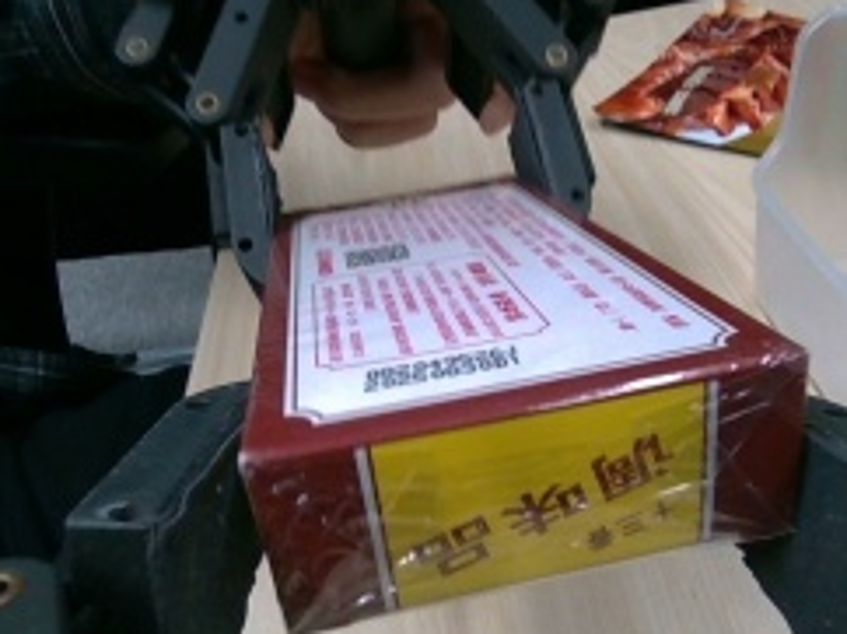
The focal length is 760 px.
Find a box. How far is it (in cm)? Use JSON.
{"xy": [526, 418], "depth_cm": 7.2}
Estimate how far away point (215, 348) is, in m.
0.300
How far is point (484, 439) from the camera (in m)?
0.072
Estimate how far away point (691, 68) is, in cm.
40.6
